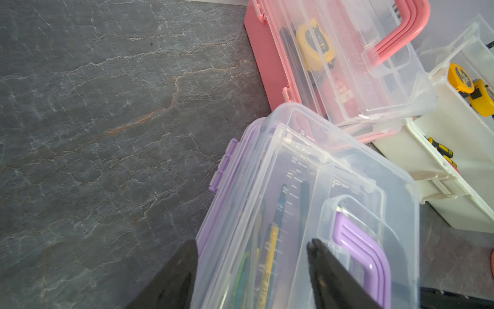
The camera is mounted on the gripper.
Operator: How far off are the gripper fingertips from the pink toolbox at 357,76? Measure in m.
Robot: Estimated at 0.175 metres.
